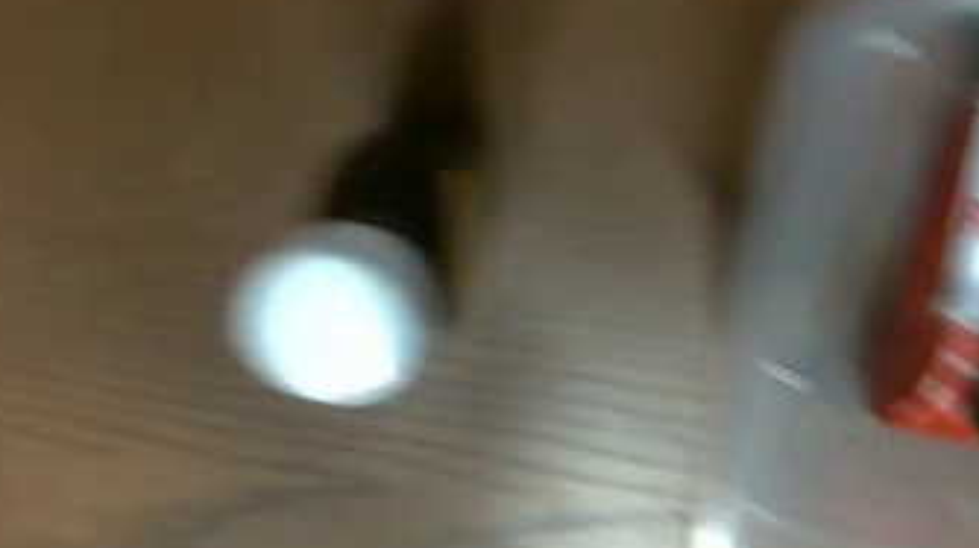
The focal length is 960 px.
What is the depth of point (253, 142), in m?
0.272
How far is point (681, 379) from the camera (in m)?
0.285
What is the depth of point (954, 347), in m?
0.232
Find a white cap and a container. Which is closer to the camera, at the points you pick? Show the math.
White cap: at (332, 297), depth ≈ 16.7 cm
Container: at (880, 531), depth ≈ 29.6 cm
Depths: 16.7 < 29.6
Answer: white cap
